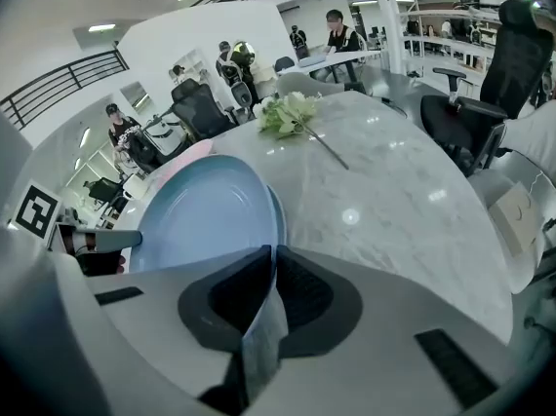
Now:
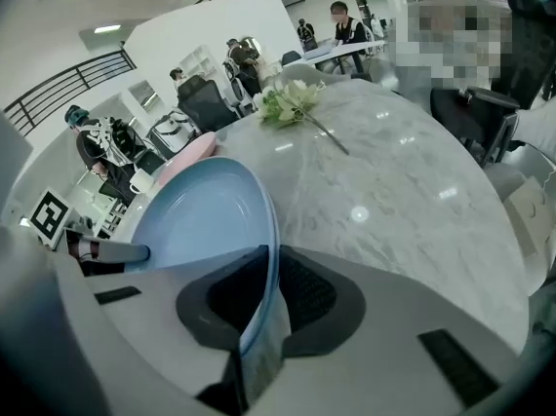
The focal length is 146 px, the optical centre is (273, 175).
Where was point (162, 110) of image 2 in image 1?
[153, 112]
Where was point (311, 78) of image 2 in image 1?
[309, 89]
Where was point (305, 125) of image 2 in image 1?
[305, 137]
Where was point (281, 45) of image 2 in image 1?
[274, 51]
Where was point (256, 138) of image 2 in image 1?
[254, 148]
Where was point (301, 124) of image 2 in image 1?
[301, 136]
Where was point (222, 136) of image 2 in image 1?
[220, 143]
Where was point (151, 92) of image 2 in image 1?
[143, 93]
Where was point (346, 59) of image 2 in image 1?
[339, 67]
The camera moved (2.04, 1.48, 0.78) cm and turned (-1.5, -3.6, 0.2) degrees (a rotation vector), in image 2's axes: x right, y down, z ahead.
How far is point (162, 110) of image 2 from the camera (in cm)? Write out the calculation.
Same point in image 1: (153, 112)
Lens distortion: too large to triangulate
Depth by eye ≈ 385.2 cm
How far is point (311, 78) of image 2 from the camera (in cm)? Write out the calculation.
Same point in image 1: (309, 89)
Lens distortion: too large to triangulate
Depth by eye ≈ 71.8 cm
